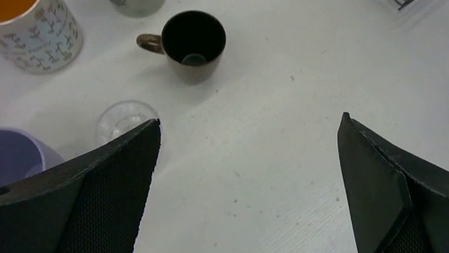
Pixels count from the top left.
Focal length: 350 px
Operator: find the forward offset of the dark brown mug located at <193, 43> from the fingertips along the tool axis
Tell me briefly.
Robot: 9.4 inches in the pointing direction.
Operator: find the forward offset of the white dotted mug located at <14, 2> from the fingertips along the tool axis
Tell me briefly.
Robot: 8.9 inches in the pointing direction.
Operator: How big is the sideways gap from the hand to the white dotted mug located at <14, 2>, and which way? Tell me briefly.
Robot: Roughly 10.1 inches left.
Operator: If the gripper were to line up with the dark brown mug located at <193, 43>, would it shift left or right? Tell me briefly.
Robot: For the dark brown mug located at <193, 43>, it's left.
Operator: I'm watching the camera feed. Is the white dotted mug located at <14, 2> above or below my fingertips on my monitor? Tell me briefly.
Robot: In the frame, the white dotted mug located at <14, 2> is above the fingertips.
